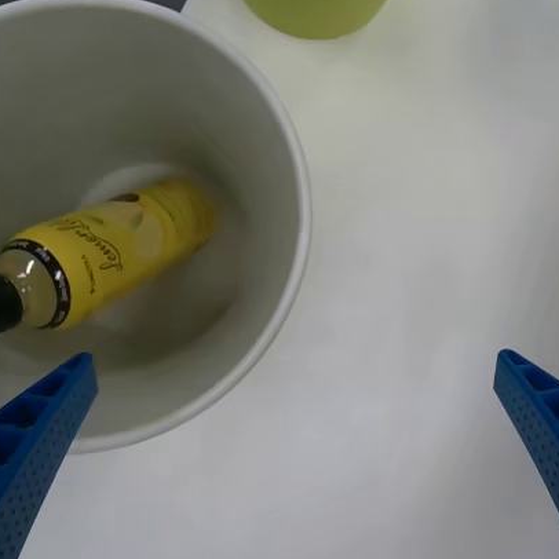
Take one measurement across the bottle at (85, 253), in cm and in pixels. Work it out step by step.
Physical size ≈ 5.9 cm
Opposite edges: (71, 213), (103, 304)
Size in the image = √((103 − 71)² + (304 − 213)²) = 96 px
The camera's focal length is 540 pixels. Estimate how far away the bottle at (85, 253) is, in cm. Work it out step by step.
Distance = focal length × physical size ÷ size in the image = 540 × 5.9 ÷ 96 = 33.2 cm
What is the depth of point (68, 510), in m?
0.427
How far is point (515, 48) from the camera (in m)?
0.534
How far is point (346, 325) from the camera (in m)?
0.473
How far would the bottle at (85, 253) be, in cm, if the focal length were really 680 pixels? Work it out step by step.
Distance = focal length × physical size ÷ size in the image = 680 × 5.9 ÷ 96 = 41.8 cm
